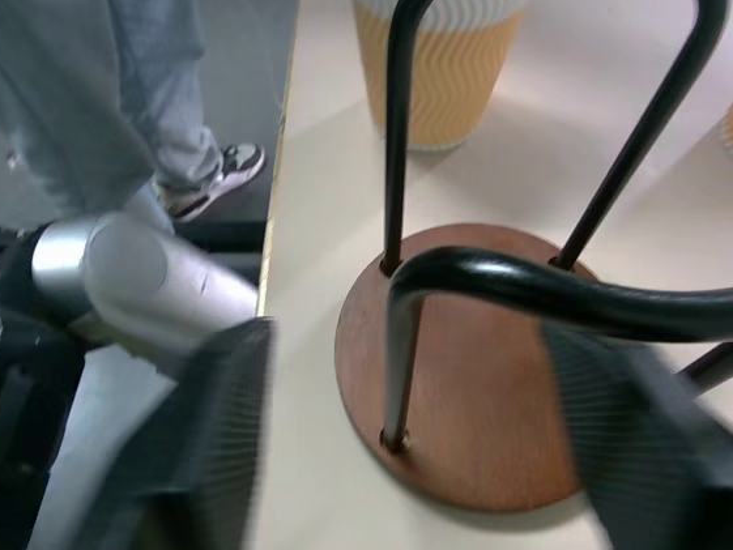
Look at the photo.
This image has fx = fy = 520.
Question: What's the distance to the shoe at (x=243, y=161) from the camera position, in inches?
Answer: The depth is 46.0 in.

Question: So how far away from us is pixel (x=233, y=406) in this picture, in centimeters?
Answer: Somewhere near 7.6 cm.

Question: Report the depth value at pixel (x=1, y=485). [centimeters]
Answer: It's 26.0 cm away.

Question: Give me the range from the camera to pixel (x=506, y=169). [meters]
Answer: I'd estimate 0.236 m.

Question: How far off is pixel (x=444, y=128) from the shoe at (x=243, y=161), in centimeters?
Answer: I'd say 101.2 cm.

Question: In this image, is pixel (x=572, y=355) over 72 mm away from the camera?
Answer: Yes.

